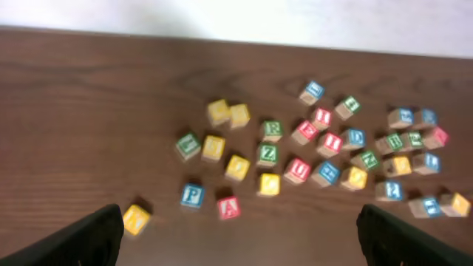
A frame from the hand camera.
1. What's the grasp width for the green-lettered cube at (188,145)? (in cm)
3.5
2. How wide is the yellow block at (270,178), for grasping purposes? (in cm)
3.1
3. Which one is deeper in the image, the yellow block at (270,178) or the yellow cube at (137,217)?
yellow block
4. Determine whether the yellow cube at (137,217) is narrower than 1 cm. Return a boolean.
false
5. Looking at this photo, what's the depth of the green-lettered cube at (188,145)? (in cm)
38.5
